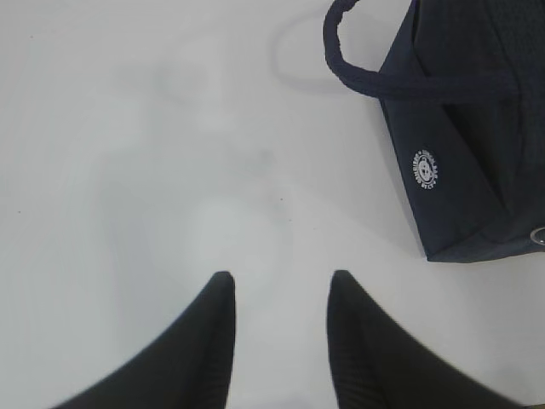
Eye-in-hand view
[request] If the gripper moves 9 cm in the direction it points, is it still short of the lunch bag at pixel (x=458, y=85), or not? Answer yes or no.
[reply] Yes
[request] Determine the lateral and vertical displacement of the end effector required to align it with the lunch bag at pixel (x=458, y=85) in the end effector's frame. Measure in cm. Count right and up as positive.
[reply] 10.6, 4.1
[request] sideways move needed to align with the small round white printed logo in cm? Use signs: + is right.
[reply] 12.7
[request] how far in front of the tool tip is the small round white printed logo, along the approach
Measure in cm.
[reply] 24.5
